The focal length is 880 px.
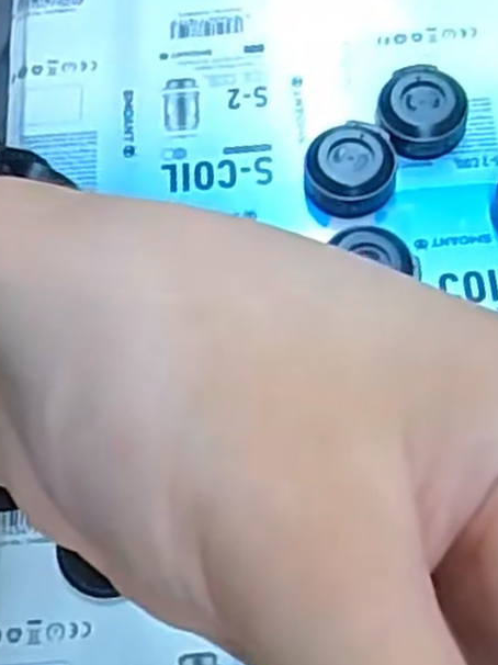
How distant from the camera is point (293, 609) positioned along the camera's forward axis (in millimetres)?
79

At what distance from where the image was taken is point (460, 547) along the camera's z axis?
9.5 centimetres

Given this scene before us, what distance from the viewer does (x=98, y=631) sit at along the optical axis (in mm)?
247

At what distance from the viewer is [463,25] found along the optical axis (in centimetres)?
31.3

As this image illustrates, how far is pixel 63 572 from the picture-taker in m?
0.252

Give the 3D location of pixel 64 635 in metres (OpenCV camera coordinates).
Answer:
(-0.051, 0.084, 0.247)

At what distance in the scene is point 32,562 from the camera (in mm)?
255

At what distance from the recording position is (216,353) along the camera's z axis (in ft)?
0.296

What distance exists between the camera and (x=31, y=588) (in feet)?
0.826

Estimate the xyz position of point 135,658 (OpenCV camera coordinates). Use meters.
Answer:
(-0.031, 0.089, 0.242)

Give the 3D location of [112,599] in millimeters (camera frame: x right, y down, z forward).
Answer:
(-38, 75, 249)

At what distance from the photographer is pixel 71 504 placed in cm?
9.6
